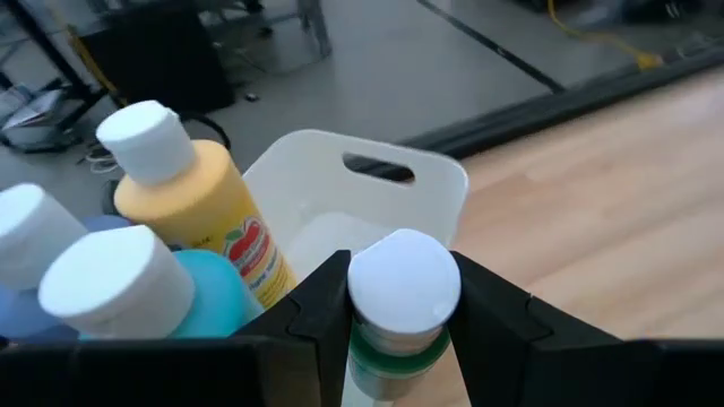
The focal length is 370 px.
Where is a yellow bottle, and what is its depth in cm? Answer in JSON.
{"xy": [182, 192], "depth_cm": 13.8}
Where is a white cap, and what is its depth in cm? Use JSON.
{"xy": [117, 284], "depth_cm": 8.1}
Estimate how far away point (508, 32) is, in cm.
225.1
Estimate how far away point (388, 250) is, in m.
0.088
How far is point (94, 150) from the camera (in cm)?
201.6
